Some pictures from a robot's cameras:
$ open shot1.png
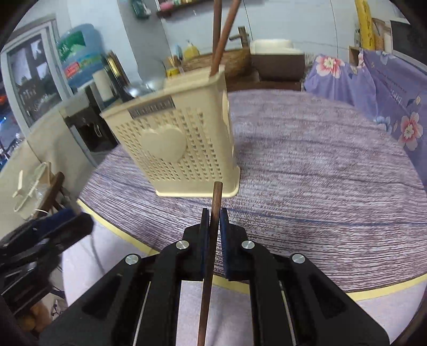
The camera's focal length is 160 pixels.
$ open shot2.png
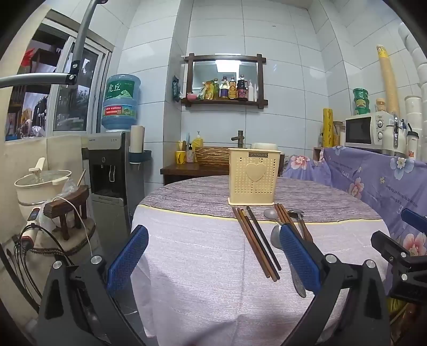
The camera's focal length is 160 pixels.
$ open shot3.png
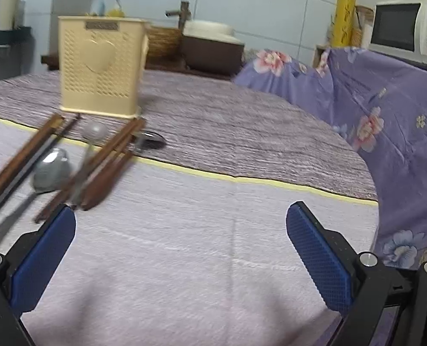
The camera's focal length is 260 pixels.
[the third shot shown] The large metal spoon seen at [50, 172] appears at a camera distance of 20.8 cm.
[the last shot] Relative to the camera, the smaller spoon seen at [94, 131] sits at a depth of 30.2 cm.
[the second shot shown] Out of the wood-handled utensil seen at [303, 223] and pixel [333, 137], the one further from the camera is pixel [333, 137].
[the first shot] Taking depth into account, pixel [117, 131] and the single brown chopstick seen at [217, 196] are 14.0 cm apart.
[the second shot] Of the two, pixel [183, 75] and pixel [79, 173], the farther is pixel [183, 75].
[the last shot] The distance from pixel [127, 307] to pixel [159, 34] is 96.2 cm.
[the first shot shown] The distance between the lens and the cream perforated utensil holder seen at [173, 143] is 16.4 cm.
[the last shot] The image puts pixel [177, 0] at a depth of 112.6 cm.
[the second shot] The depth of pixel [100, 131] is 97.8 cm.
